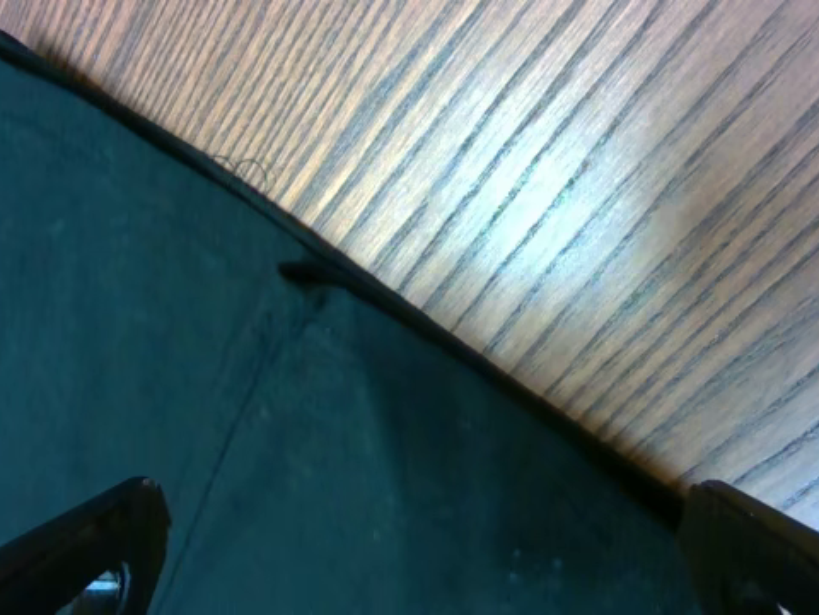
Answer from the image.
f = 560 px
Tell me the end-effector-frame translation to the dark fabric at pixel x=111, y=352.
0.114 m to the left, then 0.028 m down, then 0.103 m forward
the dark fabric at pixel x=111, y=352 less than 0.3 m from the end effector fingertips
yes
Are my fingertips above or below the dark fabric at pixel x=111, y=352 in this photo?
below
